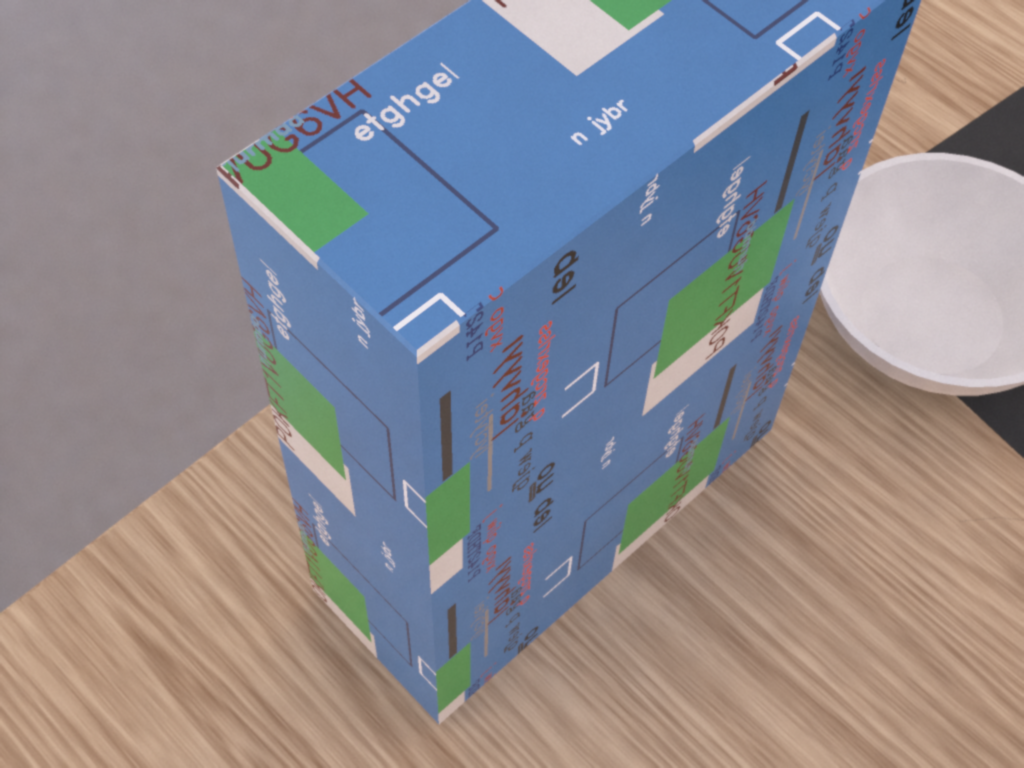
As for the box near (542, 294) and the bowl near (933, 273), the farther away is the bowl.
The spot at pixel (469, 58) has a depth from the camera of 31cm.
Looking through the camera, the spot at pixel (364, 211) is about 29cm away.
